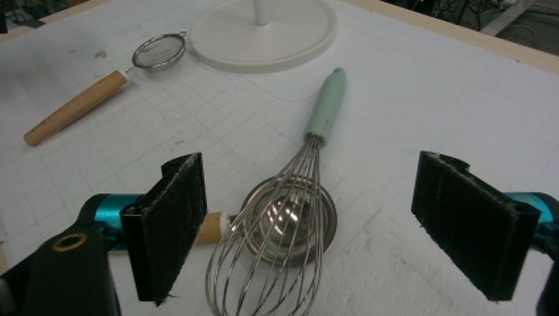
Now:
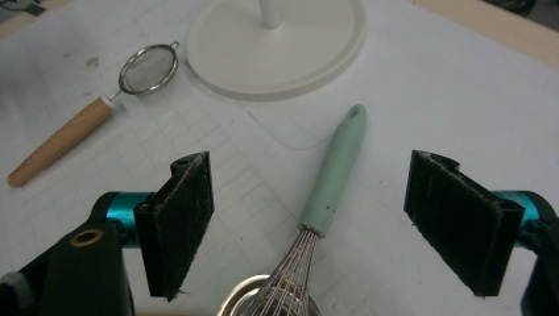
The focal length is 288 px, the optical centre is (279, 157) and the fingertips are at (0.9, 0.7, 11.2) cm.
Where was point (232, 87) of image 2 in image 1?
[234, 62]
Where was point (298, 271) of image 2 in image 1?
[308, 168]
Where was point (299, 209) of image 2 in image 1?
[301, 135]
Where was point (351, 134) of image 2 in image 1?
[336, 82]
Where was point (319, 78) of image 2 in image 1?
[306, 53]
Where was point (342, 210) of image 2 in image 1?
[335, 135]
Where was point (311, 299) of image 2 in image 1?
[321, 187]
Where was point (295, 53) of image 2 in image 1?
[284, 40]
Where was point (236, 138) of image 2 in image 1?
[241, 98]
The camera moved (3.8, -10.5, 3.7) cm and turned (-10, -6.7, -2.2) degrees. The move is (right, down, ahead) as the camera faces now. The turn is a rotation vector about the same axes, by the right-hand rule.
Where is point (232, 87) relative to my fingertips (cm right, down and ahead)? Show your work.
In image 1: (234, 62)
Lens distortion: small
Corrected for the turn = (234, 62) rotated by (10, 6.7, 2.2) degrees = (271, 2)
Shift in y = 2 − 87 = -85 px
Pixels from centre = 2 − 157 = -155 px
Depth = (focal length × move down − pixels from centre × move ahead) / shift = (288 × (-10.5) − (-155) × 3.7) / (-85) = (-3024 − (-573.5)) / (-85) = -2450.5 / (-85) = 28.8 cm
Right of the camera = (x − centre x) × depth / focal length = (232 − 279) × 28.8 / 288 = -4.7 cm
Down from the camera = (y − centre y) × depth / focal length = (87 − 157) × 28.8 / 288 = -7.0 cm
From the fingertips = (right, down, depth) − fingertips = (-4.7, -7.0, 28.8) − (0.9, 0.7, 11.2) = (-5.6, -7.7, 17.6) cm
Would closing now pinch that exact spot? no
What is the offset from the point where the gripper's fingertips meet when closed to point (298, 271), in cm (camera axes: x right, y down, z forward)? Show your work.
In image 1: (308, 168)
Lens distortion: small
Corrected for the turn = (308, 168) rotated by (10, 6.7, 2.2) degrees = (344, 119)
Shift in y = 119 − 271 = -152 px
Pixels from centre = 119 − 157 = -38 px
Depth = (focal length × move down − pixels from centre × move ahead) / shift = (288 × (-10.5) − (-38) × 3.7) / (-152) = (-3024 − (-140.6)) / (-152) = -2883.4 / (-152) = 19.0 cm
Right of the camera = (x − centre x) × depth / focal length = (298 − 279) × 19.0 / 288 = 1.3 cm
Down from the camera = (y − centre y) × depth / focal length = (271 − 157) × 19.0 / 288 = 7.5 cm
From the fingertips = (right, down, depth) − fingertips = (1.3, 7.5, 19.0) − (0.9, 0.7, 11.2) = (0.4, 6.8, 7.8) cm
Would closing now pinch that exact spot? no
